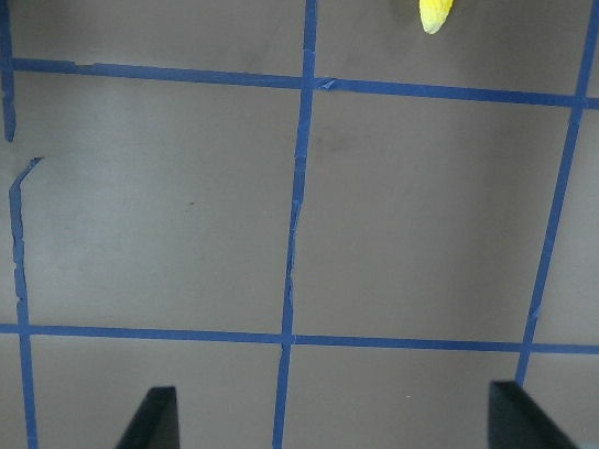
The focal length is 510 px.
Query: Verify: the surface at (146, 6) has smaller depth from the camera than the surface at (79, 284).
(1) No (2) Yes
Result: (2)
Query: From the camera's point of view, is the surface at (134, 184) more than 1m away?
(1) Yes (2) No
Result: (2)
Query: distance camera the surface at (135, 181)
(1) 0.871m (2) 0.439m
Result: (2)
